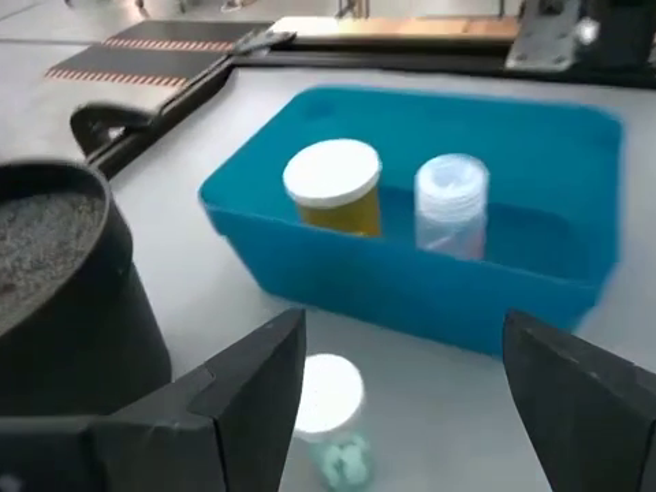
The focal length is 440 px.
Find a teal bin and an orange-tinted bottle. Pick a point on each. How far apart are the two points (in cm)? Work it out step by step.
Teal bin: at (401, 279), depth ≈ 18.7 cm
Orange-tinted bottle: at (332, 190), depth ≈ 20.0 cm
Difference across the image ≈ 4.9 cm
Depth difference = 20.0 − 18.7 = 1.3 cm
Total distance = √(difference across the image² + depth difference²) = √(4.9² + 1.3²) = 5.1 cm
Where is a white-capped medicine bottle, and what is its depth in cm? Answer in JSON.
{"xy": [331, 394], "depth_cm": 13.5}
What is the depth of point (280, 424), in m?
0.09
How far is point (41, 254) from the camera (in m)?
0.16
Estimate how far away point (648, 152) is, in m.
0.30
